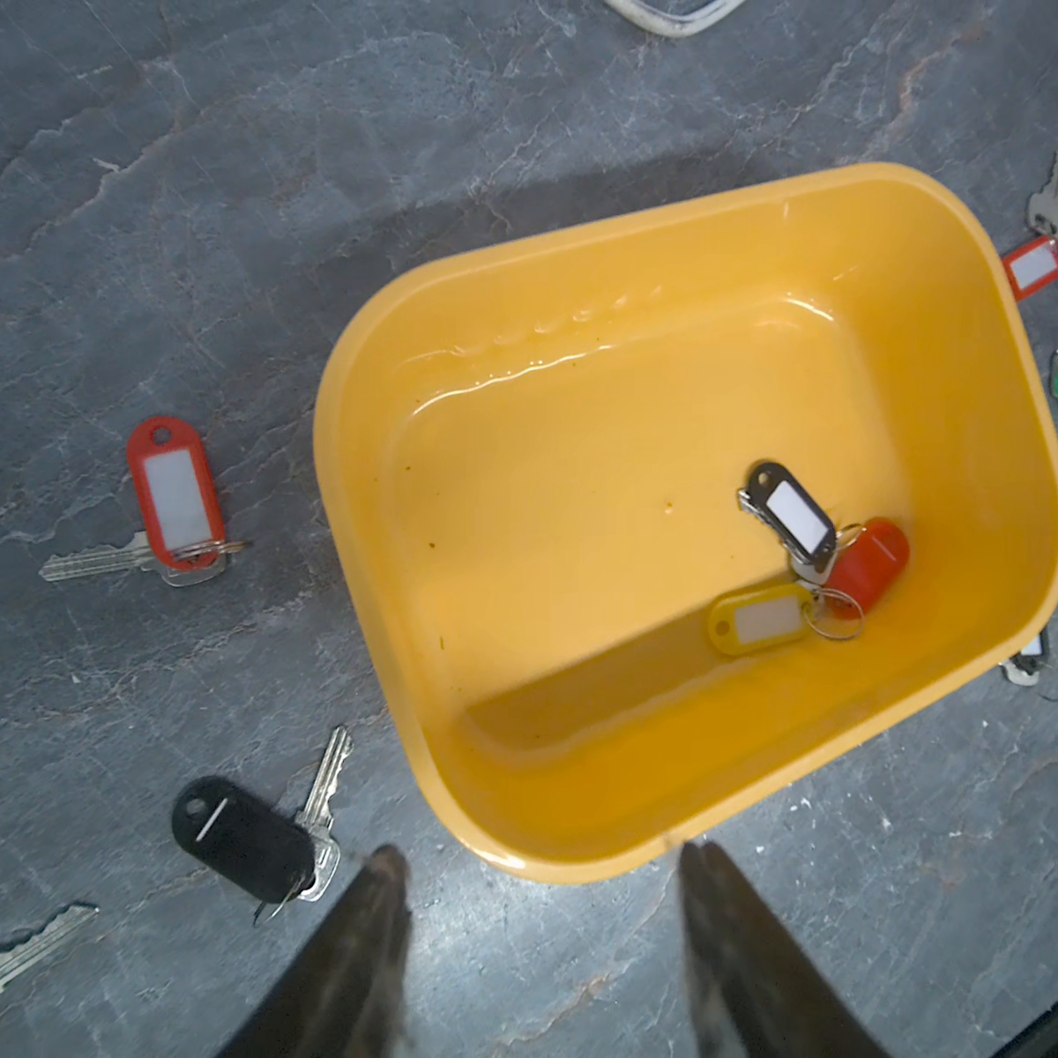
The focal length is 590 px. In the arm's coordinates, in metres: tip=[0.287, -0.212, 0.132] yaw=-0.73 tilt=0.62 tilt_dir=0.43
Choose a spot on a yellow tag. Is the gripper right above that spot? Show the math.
Yellow tag: pixel (756, 617)
Going straight down, the gripper lands at: (453, 720)
Error right in the picture: about 0.123 m
Error up in the picture: about 0.032 m
Picture right, in the arm's axes = (cos(yaw), sin(yaw)) = (cos(-0.73), sin(-0.73)) = (0.745, -0.667)
Picture up, in the arm's axes = (-sin(yaw), cos(yaw)) = (0.667, 0.745)
Move = error right * picture right + error up * picture up = 0.123 * (0.745, -0.667) + 0.032 * (0.667, 0.745) = (0.113, -0.058) m
Goal = tip + move = (0.287, -0.212) + (0.113, -0.058) = (0.400, -0.270) m
Length of the move = sqrt(0.113^2 + (-0.058)^2) = 0.127 m
Lined up (within 0.02 m)? 0.127 >= 0.02, so no
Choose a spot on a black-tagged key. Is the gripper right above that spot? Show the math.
Black-tagged key: pixel (243, 838)
Going straight down, the gripper lands at: (453, 720)
Error right in the picture: about -0.067 m
Error up in the picture: about -0.032 m
Picture right, in the arm's axes = (cos(yaw), sin(yaw)) = (cos(-0.73), sin(-0.73)) = (0.745, -0.667)
Picture up, in the arm's axes = (-sin(yaw), cos(yaw)) = (0.667, 0.745)
Move = error right * picture right + error up * picture up = -0.067 * (0.745, -0.667) + (-0.032) * (0.667, 0.745) = (-0.071, 0.021) m
Goal = tip + move = (0.287, -0.212) + (-0.071, 0.021) = (0.216, -0.191) m
Length of the move = sqrt((-0.071)^2 + 0.021^2) = 0.074 m
Lined up (within 0.02 m)? 0.074 >= 0.02, so no
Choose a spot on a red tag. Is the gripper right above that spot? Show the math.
Red tag: pixel (867, 562)
Going straight down, the gripper lands at: (453, 720)
Error right in the picture: about 0.178 m
Error up in the picture: about 0.053 m
Picture right, in the arm's axes = (cos(yaw), sin(yaw)) = (cos(-0.73), sin(-0.73)) = (0.745, -0.667)
Picture up, in the arm's axes = (-sin(yaw), cos(yaw)) = (0.667, 0.745)
Move = error right * picture right + error up * picture up = 0.178 * (0.745, -0.667) + 0.053 * (0.667, 0.745) = (0.168, -0.079) m
Goal = tip + move = (0.287, -0.212) + (0.168, -0.079) = (0.455, -0.291) m
Length of the move = sqrt(0.168^2 + (-0.079)^2) = 0.186 m
Lined up (within 0.02 m)? 0.186 >= 0.02, so no
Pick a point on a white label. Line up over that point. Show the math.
White label: pixel (177, 495)
Going straight down, the gripper lands at: (453, 720)
Error right in the picture: about -0.091 m
Error up in the picture: about 0.073 m
Picture right, in the arm's axes = (cos(yaw), sin(yaw)) = (cos(-0.73), sin(-0.73)) = (0.745, -0.667)
Picture up, in the arm's axes = (-sin(yaw), cos(yaw)) = (0.667, 0.745)
Move = error right * picture right + error up * picture up = -0.091 * (0.745, -0.667) + 0.073 * (0.667, 0.745) = (-0.019, 0.115) m
Goal = tip + move = (0.287, -0.212) + (-0.019, 0.115) = (0.268, -0.097) m
Length of the move = sqrt((-0.019)^2 + 0.115^2) = 0.117 m
Lined up to begin with (within 0.02 m)? 0.117 >= 0.02, so no
